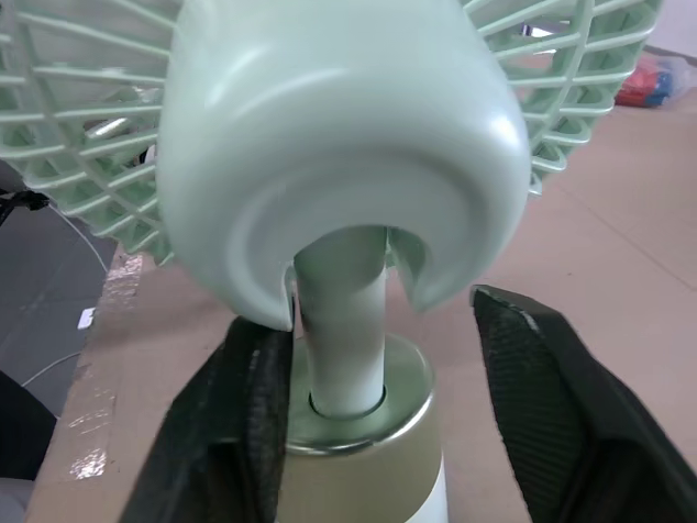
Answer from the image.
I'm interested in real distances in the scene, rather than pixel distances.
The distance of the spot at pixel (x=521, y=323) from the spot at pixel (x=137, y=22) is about 7.9 centimetres.
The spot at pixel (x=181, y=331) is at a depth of 26.9 centimetres.
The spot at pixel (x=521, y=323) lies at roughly 7.5 centimetres from the camera.
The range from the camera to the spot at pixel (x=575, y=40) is 7.1 centimetres.
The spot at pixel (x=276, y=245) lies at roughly 6.1 centimetres from the camera.
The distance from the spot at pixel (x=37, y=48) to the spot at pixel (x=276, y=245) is 4.8 centimetres.
